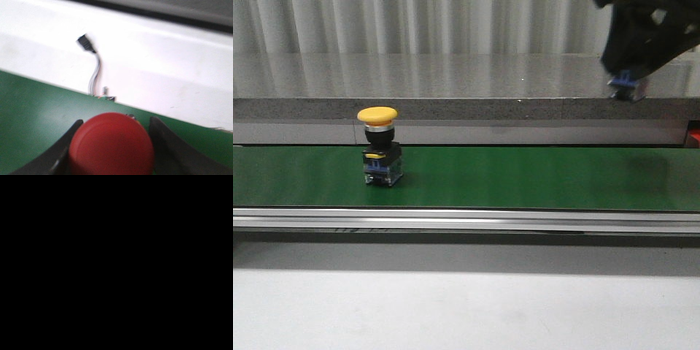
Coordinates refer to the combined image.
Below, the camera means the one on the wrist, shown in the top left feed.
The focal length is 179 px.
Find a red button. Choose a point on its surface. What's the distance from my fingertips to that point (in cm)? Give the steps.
Where the fingertips would meet: at (120, 132), depth ≈ 11.7 cm
Red button: at (111, 144), depth ≈ 7.4 cm
Forward = object depth - fingertip depth = 7.4 - 11.7 = -4.3 cm
Right of the fingertips ≈ -0.5 cm
Down from the fingertips ≈ -0.7 cm
Distance = √(forward² + right² + down²) = √((-4.3)² + (-0.5)² + (-0.7)²) = 4.4 cm
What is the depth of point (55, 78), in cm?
32.6
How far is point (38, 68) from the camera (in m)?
0.33
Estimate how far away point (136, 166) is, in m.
0.07
